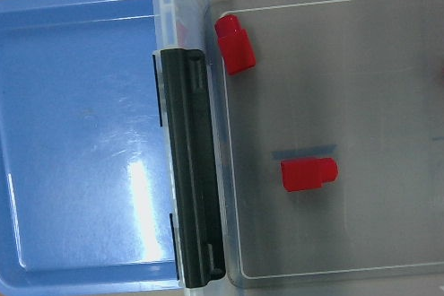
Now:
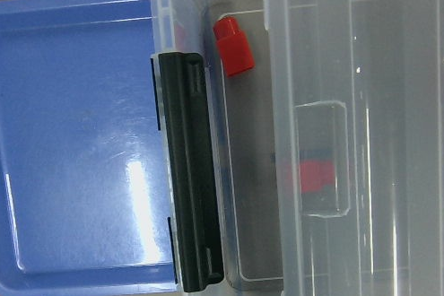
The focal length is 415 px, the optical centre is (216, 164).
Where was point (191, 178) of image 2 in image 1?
[193, 174]
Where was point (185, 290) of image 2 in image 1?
[187, 285]
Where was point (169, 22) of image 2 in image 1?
[171, 19]
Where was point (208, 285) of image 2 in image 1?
[210, 281]
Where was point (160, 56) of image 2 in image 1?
[162, 52]
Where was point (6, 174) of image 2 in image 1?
[8, 172]
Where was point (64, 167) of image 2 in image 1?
[65, 165]
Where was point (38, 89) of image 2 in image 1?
[40, 87]
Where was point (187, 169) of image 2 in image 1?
[189, 165]
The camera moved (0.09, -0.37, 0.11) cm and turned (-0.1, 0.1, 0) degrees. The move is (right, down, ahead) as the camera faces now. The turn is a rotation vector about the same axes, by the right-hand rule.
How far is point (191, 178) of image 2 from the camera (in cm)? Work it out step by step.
Match in image 1: (193, 174)
Lens distortion: small
With the camera's turn undone = (193, 174) rotated by (0.1, -0.1, 0) degrees = (192, 173)
Shift in y = 173 - 178 = -5 px, too small to triangulate
Depth by eye ≈ 30.5 cm
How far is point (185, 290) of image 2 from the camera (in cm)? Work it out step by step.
Match in image 1: (187, 285)
Lens distortion: small
With the camera's turn undone = (187, 285) rotated by (0.1, -0.1, 0) degrees = (186, 284)
Shift in y = 284 - 290 = -6 px, too small to triangulate
Depth by eye ≈ 31.0 cm
